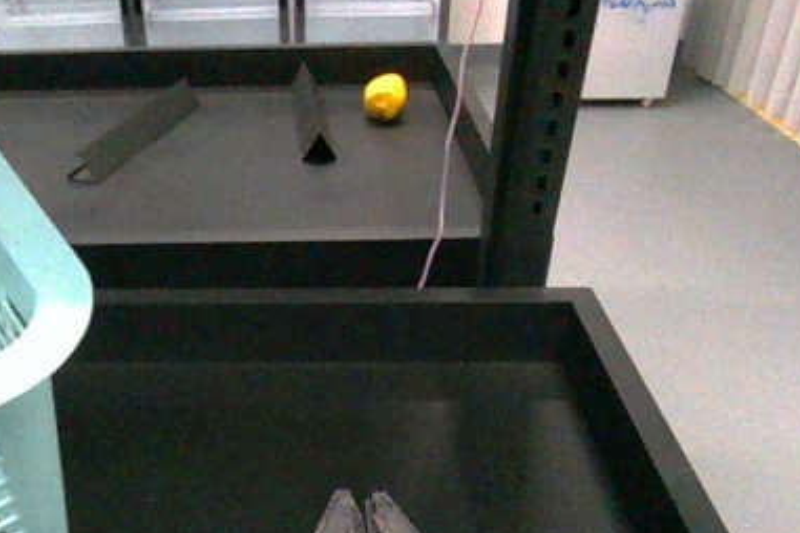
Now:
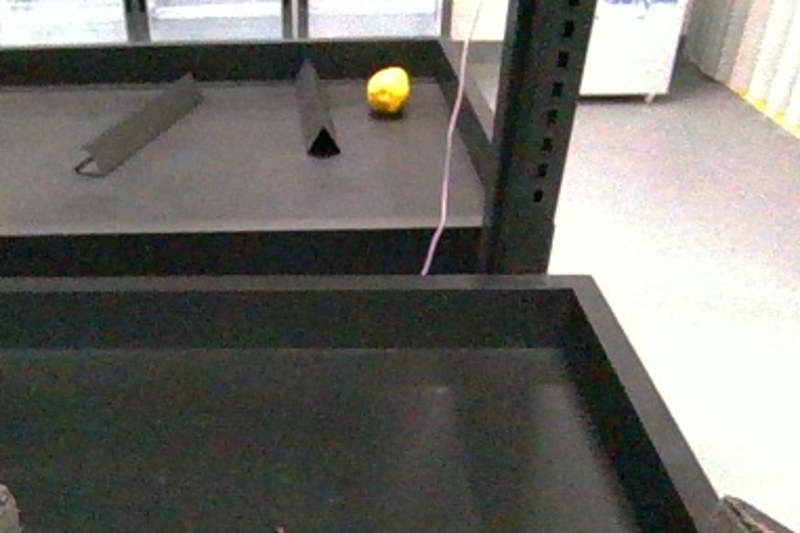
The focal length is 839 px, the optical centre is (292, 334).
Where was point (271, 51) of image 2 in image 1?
[268, 56]
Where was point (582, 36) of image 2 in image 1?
[582, 46]
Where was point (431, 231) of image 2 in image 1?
[429, 242]
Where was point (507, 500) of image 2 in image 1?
[505, 522]
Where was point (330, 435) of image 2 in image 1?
[325, 453]
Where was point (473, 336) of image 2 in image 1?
[471, 351]
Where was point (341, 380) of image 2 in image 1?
[336, 396]
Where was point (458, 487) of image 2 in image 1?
[456, 508]
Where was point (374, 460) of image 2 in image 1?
[370, 480]
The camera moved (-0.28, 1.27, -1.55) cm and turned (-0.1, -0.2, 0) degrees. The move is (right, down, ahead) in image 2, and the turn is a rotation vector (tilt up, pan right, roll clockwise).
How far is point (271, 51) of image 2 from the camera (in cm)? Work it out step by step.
Match in image 1: (268, 56)
Lens distortion: small
Without the rotation = (268, 56) rotated by (0.1, 0.2, 0) degrees = (271, 54)
Parallax in y = 54 - 51 = 3 px, too small to triangulate
Estimated depth ≈ 149.2 cm
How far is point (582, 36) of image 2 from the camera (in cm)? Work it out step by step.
Match in image 1: (582, 46)
Lens distortion: small
Without the rotation = (582, 46) rotated by (0.1, 0.2, 0) degrees = (585, 44)
Parallax in y = 44 - 36 = 8 px, too small to triangulate
Estimated depth ≈ 68.3 cm
